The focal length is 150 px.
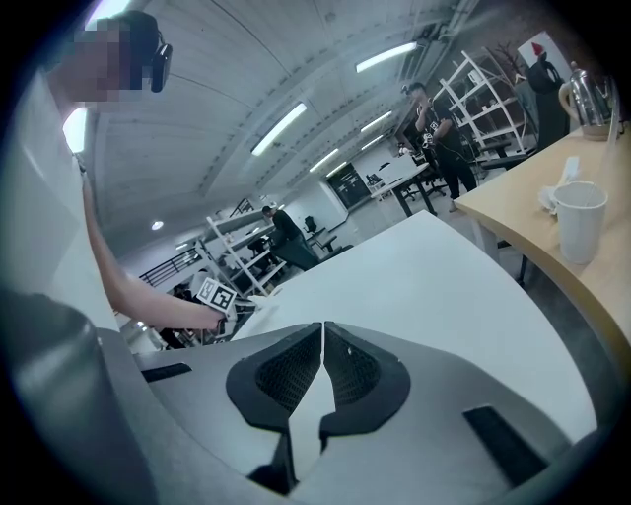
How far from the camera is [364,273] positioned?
36.5 cm

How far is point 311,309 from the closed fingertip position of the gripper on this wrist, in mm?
286

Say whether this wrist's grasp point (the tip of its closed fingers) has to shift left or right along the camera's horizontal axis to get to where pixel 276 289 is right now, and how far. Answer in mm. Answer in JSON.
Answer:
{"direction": "left", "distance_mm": 241}

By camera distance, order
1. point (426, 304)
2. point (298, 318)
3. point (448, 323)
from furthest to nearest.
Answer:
point (298, 318) → point (426, 304) → point (448, 323)

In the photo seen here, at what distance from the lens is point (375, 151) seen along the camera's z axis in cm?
450.0

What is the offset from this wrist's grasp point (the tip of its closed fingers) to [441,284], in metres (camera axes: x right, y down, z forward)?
(0.183, -0.005, 0.078)

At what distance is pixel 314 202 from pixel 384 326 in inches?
197.61

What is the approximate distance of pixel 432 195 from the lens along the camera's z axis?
8.699 ft

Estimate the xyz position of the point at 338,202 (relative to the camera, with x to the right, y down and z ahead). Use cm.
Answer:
(54.4, -167.5, 489.3)

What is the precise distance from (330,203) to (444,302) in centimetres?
487.8

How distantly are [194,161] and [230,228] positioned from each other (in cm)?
134.4

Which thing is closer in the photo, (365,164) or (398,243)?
(398,243)

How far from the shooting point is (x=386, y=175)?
1924 mm

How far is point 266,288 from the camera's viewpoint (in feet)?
7.889

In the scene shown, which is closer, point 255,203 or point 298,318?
point 298,318

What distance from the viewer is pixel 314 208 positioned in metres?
4.936

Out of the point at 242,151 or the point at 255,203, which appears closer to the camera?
the point at 242,151

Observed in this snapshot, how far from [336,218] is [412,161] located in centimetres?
342.5

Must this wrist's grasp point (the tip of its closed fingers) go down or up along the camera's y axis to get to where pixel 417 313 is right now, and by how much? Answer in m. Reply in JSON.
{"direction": "down", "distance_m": 0.031}

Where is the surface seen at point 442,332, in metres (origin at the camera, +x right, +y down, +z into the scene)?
(0.136, 0.092, 0.130)

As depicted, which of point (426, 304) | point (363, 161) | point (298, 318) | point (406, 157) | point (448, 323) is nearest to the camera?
point (448, 323)

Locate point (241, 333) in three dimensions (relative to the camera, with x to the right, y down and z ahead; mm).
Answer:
(-333, 334, 521)

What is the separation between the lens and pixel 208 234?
7.119 ft

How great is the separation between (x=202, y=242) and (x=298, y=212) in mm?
3334

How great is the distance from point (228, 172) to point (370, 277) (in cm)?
357.7

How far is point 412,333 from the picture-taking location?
6.15 inches

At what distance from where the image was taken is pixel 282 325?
0.384 meters
